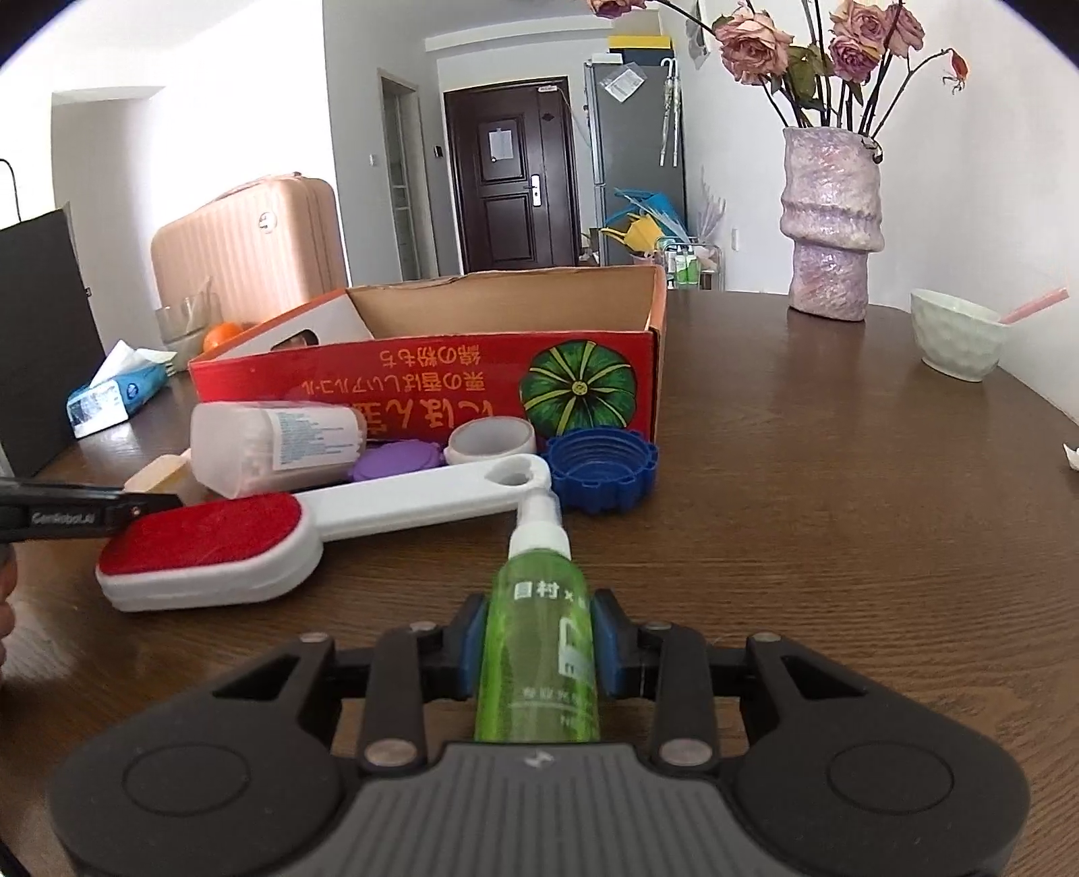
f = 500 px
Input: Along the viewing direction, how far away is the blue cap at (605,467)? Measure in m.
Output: 0.224 m
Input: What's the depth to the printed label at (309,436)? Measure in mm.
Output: 215 mm
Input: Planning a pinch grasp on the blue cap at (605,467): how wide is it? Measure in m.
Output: 0.047 m
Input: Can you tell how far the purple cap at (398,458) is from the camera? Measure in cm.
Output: 24.9 cm
